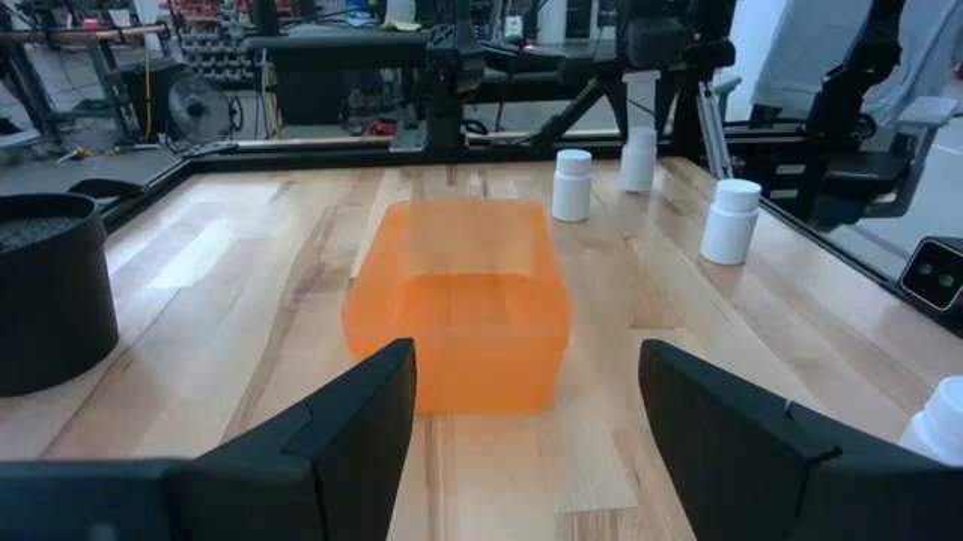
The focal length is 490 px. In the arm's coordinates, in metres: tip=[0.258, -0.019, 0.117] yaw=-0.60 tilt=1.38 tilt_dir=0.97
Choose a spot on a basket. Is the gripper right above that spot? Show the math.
Basket: at (458, 314)
Where the gripper would land: below the picture
Gap right in the picture ≈ -0.032 m
Gap up in the picture ≈ 0.231 m
Picture right, in the arm's axes = (cos(yaw), sin(yaw)) = (cos(-0.60), sin(-0.60)) = (0.825, -0.565)
Picture up, in the arm's axes = (-sin(yaw), cos(yaw)) = (0.565, 0.825)
Move = gap right × picture right + gap up × picture up = -0.032 × (0.825, -0.565) + 0.231 × (0.565, 0.825) = (0.104, 0.209) m
New position = tip + move = (0.258, -0.019) + (0.104, 0.209) = (0.362, 0.190) m
Length of the move = √(0.104² + 0.209²) = 0.233 m
Lined up (within 0.02 m)? 0.233 ≥ 0.02, so no
